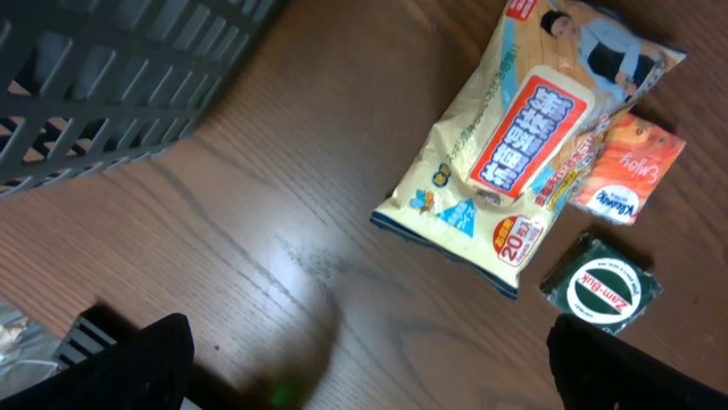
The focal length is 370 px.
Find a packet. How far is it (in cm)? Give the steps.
Location: (640, 153)
Edges: (601, 217), (654, 125)
Apparent span = √((654 - 601)² + (217 - 125)²) = 106 px
Actual span ≈ 7.5 cm
Distance from the camera = focal length · actual span / apparent span = 370 · 7.5 / 106 = 26.2 cm
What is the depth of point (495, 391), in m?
0.340
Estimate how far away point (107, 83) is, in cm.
16.6
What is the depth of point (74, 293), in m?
0.359
